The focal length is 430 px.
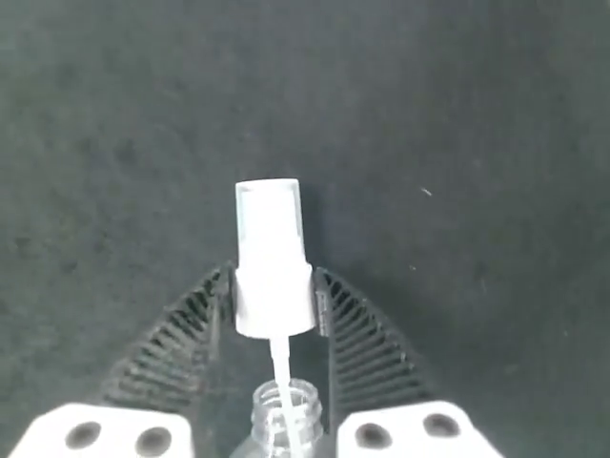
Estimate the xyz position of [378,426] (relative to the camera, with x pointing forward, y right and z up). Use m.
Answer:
(0.077, 0.014, -0.036)

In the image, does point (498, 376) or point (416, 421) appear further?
point (498, 376)

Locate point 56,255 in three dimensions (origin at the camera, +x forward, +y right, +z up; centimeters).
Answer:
(13.2, -7.4, -0.9)

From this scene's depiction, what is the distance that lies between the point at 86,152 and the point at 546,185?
146mm

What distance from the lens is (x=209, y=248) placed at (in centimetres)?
13.6

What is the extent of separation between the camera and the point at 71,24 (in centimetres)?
12.3

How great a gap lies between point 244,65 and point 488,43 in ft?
0.249

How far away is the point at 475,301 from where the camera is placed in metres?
0.149

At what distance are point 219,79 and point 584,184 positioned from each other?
124 mm

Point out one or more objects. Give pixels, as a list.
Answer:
- clear bottle (284,407)

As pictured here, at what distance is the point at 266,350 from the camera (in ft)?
0.472

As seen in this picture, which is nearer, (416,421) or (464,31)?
(416,421)

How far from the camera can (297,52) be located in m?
0.130

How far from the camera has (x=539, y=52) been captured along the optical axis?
138mm

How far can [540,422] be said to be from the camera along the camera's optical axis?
0.159 meters

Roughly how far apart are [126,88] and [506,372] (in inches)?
6.18

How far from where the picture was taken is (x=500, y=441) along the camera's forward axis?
0.522ft
